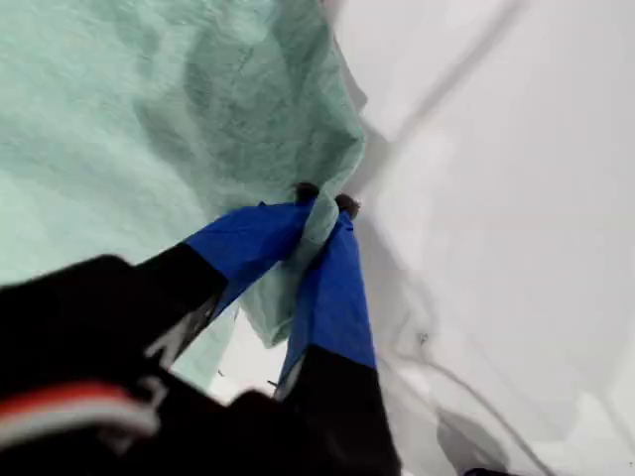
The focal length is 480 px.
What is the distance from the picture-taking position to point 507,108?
17.8cm

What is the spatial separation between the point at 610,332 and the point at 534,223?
0.063m

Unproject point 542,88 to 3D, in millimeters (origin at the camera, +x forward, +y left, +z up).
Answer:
(172, -80, 53)

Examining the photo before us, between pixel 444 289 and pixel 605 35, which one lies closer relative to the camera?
pixel 605 35

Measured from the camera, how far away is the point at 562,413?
0.240m

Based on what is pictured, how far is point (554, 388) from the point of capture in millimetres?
235

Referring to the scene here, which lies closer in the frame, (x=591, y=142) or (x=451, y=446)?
(x=591, y=142)

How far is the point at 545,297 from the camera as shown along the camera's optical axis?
21.3 cm

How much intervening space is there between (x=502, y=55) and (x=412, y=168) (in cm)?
5.2

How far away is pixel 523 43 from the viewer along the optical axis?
0.551ft

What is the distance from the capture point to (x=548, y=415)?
0.243m

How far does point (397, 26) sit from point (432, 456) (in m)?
0.228

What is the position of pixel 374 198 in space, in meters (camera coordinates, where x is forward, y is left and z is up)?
(0.210, -0.026, 0.017)

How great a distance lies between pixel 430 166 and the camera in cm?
19.6

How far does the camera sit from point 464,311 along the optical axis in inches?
8.96

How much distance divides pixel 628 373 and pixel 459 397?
0.077m

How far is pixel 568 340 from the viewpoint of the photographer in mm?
220

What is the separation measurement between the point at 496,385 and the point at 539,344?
0.108ft

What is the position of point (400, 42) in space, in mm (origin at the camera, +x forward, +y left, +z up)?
(177, -31, 71)

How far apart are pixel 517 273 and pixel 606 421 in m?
0.094
